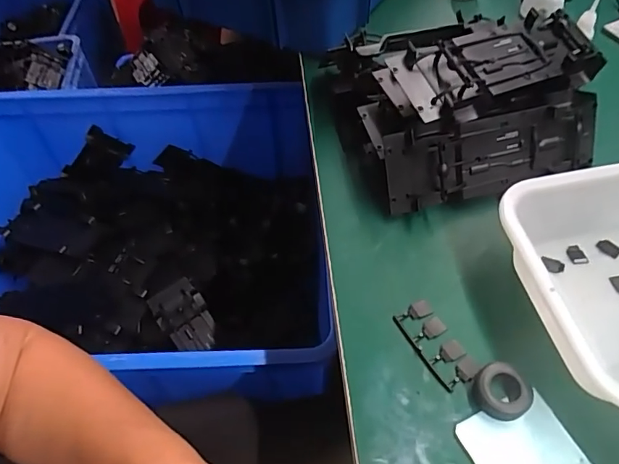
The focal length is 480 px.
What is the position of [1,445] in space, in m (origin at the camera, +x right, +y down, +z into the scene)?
(-0.194, 0.134, 0.299)

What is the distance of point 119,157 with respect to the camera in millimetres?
876

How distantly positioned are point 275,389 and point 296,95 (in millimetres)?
481

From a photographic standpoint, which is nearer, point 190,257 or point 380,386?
point 380,386

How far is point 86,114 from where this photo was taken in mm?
827

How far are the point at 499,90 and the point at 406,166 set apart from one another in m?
0.100

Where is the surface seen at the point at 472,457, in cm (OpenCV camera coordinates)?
(10.9, 15.0, 31.8)

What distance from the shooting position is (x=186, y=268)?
0.803 m

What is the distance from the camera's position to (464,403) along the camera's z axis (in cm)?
33.9

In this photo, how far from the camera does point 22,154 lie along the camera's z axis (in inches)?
33.36

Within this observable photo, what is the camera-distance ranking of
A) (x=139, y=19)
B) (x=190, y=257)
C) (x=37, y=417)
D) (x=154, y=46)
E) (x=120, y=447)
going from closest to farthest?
1. (x=120, y=447)
2. (x=37, y=417)
3. (x=190, y=257)
4. (x=154, y=46)
5. (x=139, y=19)

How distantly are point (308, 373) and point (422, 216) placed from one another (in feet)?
0.792

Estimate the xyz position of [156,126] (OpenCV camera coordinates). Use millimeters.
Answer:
(-271, -187, 846)

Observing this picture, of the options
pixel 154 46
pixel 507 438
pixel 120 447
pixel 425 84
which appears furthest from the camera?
pixel 154 46

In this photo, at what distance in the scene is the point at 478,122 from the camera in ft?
1.334

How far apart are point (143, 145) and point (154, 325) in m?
0.331

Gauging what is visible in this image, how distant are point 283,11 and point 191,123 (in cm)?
29.8

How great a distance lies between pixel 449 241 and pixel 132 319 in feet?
1.811

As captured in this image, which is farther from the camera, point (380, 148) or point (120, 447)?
point (380, 148)

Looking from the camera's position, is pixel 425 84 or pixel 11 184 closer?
pixel 425 84

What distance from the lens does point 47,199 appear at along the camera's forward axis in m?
0.836

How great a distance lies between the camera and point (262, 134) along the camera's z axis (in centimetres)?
86.0

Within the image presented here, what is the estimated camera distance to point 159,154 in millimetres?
879
